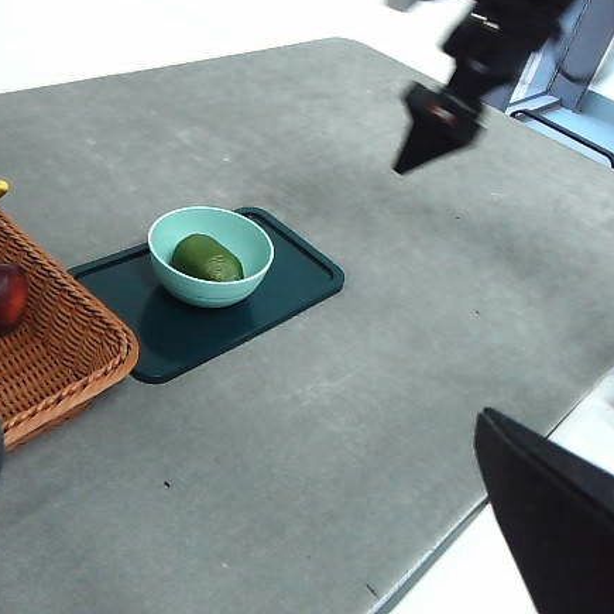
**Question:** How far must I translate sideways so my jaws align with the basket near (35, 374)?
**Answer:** Left by 6.6 inches

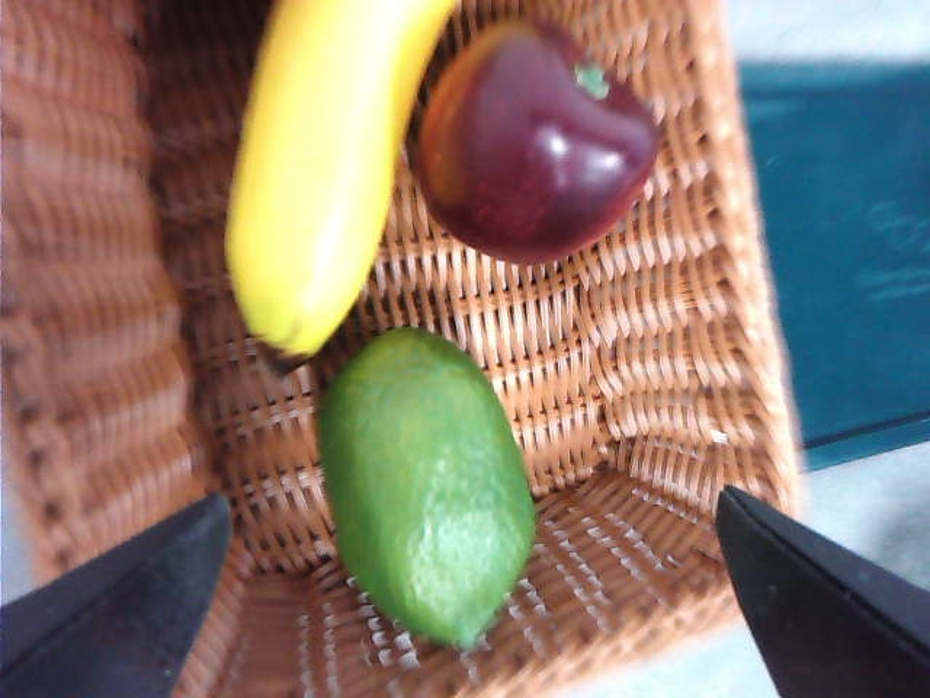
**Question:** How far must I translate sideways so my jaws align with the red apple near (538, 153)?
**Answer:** Right by 0.6 inches

